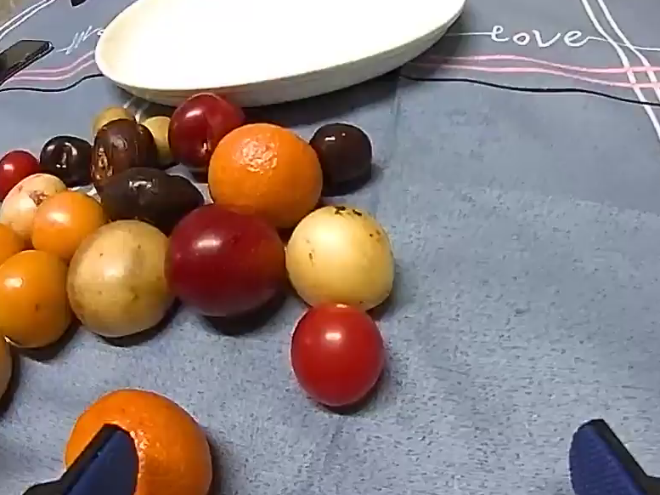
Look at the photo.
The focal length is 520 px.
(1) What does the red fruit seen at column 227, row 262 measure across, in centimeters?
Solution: 4.0cm, roughly.
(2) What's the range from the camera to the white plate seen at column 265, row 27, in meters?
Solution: 0.345m or so.
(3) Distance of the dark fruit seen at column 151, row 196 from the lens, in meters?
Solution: Roughly 0.191m.
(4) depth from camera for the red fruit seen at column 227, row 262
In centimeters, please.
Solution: Roughly 16.4cm from the viewpoint.
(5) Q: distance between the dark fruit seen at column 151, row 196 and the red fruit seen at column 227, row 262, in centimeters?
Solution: approx 5.4cm
